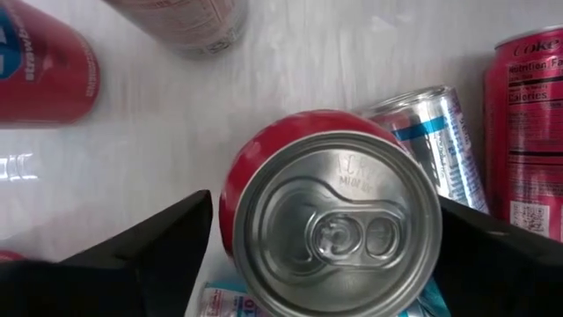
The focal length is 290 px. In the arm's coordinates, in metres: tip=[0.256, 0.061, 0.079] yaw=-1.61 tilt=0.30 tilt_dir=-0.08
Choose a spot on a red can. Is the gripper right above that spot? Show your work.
Red can: at (524, 74)
Going straight down, the gripper lands at: (308, 206)
Offset right in the picture ~ 0.123 m
Offset up in the picture ~ 0.062 m
Picture right, in the arm's axes = (cos(yaw), sin(yaw)) = (cos(-1.61), sin(-1.61)) = (-0.039, -0.999)
Picture up, in the arm's axes = (-sin(yaw), cos(yaw)) = (0.999, -0.039)
Move = offset right * picture right + offset up * picture up = 0.123 * (-0.039, -0.999) + 0.062 * (0.999, -0.039) = (0.057, -0.125) m
Target = tip + move = (0.256, 0.061) + (0.057, -0.125) = (0.313, -0.064) m
Distance to move = sqrt(0.057**2 + (-0.125)**2) = 0.137 m
Lined up (within 0.02 m)? 0.137 >= 0.02, so no
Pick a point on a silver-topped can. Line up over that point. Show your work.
Silver-topped can: at (420, 114)
Going straight down, the gripper lands at: (308, 206)
Offset right in the picture ~ 0.064 m
Offset up in the picture ~ 0.039 m
Picture right, in the arm's axes = (cos(yaw), sin(yaw)) = (cos(-1.61), sin(-1.61)) = (-0.039, -0.999)
Picture up, in the arm's axes = (-sin(yaw), cos(yaw)) = (0.999, -0.039)
Move = offset right * picture right + offset up * picture up = 0.064 * (-0.039, -0.999) + 0.039 * (0.999, -0.039) = (0.036, -0.065) m
Target = tip + move = (0.256, 0.061) + (0.036, -0.065) = (0.292, -0.004) m
Distance to move = sqrt(0.036**2 + (-0.065)**2) = 0.074 m
Lined up before moving (within 0.02 m)? 0.074 >= 0.02, so no
